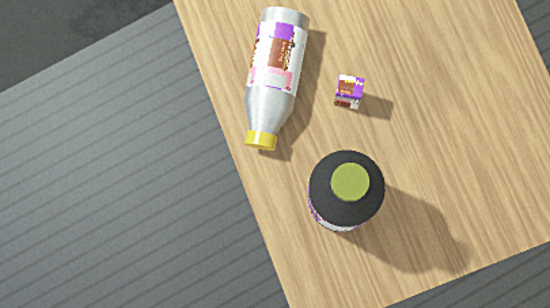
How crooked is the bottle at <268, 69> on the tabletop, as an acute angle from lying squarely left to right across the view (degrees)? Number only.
79

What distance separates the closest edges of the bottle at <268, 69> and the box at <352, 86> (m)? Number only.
0.039

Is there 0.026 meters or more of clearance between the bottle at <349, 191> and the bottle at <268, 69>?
yes

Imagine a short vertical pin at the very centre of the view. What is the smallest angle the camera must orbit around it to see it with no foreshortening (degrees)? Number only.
81

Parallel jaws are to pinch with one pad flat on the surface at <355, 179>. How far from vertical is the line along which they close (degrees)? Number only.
0

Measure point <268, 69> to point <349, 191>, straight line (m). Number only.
0.183

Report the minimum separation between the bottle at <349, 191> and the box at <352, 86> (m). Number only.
0.061

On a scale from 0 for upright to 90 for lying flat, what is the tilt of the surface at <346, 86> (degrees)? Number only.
89

